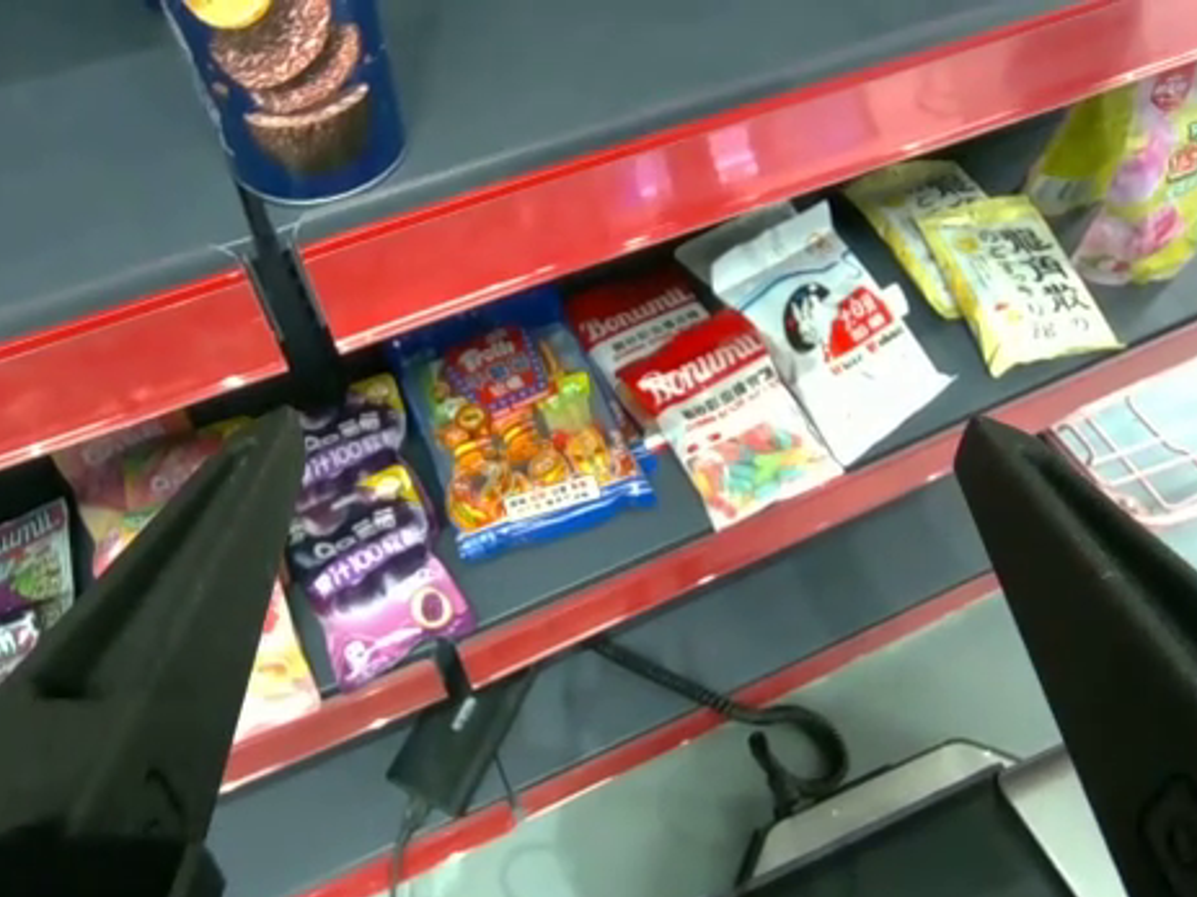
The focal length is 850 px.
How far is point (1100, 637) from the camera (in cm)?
9.5
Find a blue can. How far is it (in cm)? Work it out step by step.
Location: (290, 55)
Edges: (211, 107), (388, 70)
Span in the image = √((388 - 211)² + (107 - 70)²) = 181 px
Actual span ≈ 5.8 cm
Distance = focal length × actual span / span in the image = 850 × 5.8 / 181 = 27.2 cm
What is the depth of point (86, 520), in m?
0.690
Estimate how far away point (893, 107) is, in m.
0.342
